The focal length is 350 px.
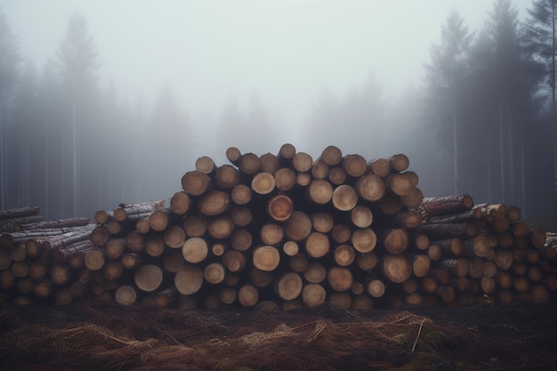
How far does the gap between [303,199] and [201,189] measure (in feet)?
5.09

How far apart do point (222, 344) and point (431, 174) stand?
31.8 m

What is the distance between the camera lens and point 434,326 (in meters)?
3.69

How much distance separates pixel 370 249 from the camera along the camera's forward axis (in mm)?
5000

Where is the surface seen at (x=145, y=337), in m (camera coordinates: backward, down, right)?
(-3.80, 1.64, -1.43)

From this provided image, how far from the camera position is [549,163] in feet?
78.8

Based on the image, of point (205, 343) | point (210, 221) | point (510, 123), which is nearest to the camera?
point (205, 343)

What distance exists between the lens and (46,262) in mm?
5262

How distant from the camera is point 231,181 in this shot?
5164mm

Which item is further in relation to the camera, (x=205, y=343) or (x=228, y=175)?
(x=228, y=175)

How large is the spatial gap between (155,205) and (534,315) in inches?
265

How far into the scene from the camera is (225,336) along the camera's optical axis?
3.85 metres

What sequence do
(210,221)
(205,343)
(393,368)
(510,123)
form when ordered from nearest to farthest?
1. (393,368)
2. (205,343)
3. (210,221)
4. (510,123)

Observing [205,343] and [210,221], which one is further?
[210,221]

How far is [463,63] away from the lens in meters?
23.0

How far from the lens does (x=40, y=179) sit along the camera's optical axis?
27.5m

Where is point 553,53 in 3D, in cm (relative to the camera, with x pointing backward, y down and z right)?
(-1659, -618, 1293)

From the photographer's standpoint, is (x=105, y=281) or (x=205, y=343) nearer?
(x=205, y=343)

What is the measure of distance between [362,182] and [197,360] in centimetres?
316

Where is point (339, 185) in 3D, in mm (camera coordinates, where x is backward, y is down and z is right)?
(-5172, 0, 892)

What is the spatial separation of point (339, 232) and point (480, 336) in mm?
2121

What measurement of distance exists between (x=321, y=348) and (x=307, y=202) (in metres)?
2.50

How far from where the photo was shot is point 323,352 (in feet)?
10.1
